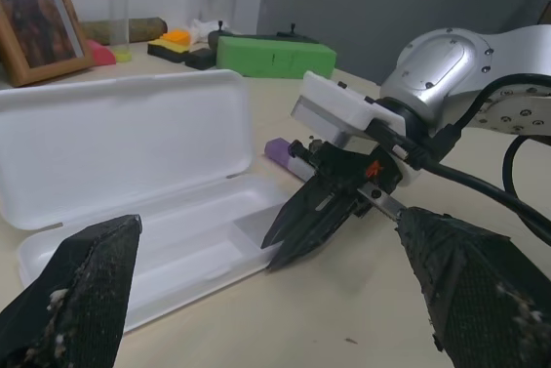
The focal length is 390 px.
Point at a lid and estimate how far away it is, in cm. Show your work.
Position in the image: (77, 150)
Opposite edges: (107, 80), (121, 204)
Size in pixels = √((121 - 107)² + (204 - 80)²) = 125 px
Actual size ≈ 9.2 cm
Depth = focal length · actual size / size in pixels = 390 · 9.2 / 125 = 28.7 cm
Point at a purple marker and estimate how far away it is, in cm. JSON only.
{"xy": [276, 148], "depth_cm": 39.8}
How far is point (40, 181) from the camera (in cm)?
25.5
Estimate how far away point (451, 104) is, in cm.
23.8
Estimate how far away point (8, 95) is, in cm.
22.9
